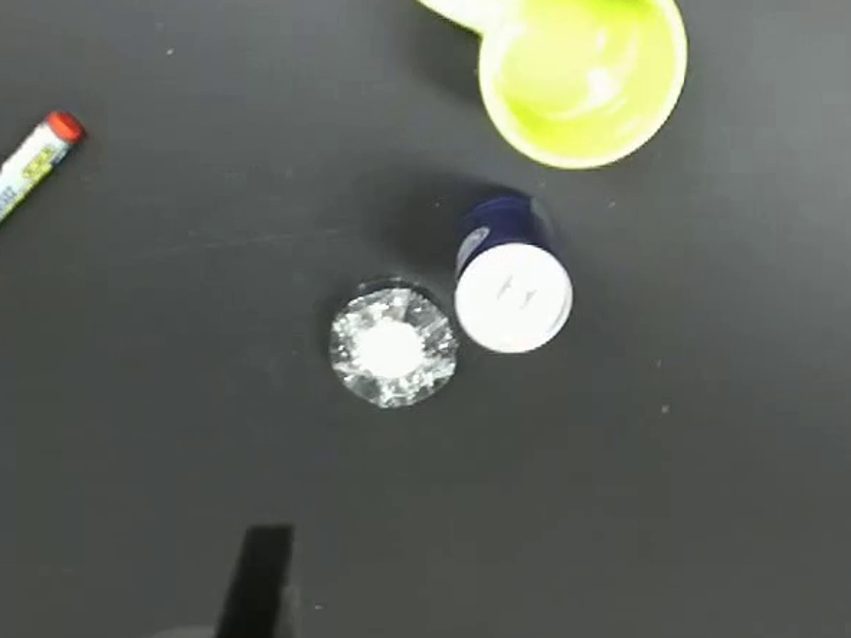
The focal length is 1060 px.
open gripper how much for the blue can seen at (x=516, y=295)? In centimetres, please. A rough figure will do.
I'd put it at 5 cm.
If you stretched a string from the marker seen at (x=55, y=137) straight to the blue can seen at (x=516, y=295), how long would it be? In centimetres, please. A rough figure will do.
Roughly 26 cm in a straight line.
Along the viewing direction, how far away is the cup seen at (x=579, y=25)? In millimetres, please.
Estimated at 508 mm.
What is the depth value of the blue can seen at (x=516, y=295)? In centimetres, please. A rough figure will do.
Close to 48 cm.
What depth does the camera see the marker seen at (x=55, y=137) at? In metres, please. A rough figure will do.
Somewhere near 0.55 m.
